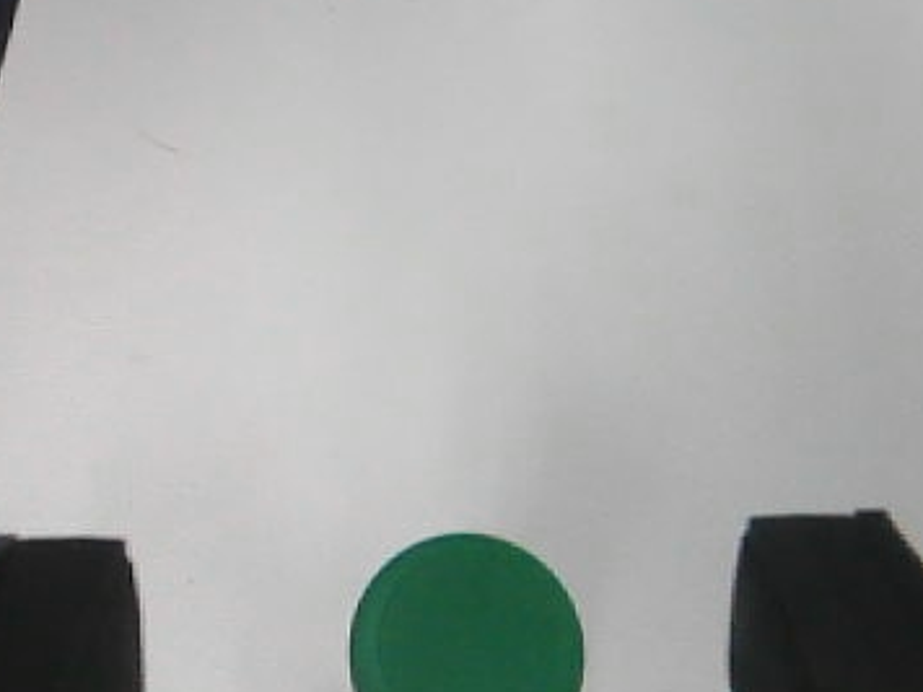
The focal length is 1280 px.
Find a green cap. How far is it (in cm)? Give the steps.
Location: (467, 646)
Opposite edges: (351, 657), (582, 657)
Size in the image = 582 − 351 = 231 px
True size ≈ 3.8 cm
Distance = focal length × true size ÷ size in the image = 1280 × 3.8 ÷ 231 = 21.1 cm
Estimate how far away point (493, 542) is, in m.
0.219
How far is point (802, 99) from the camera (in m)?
0.379
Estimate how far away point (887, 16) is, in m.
0.398
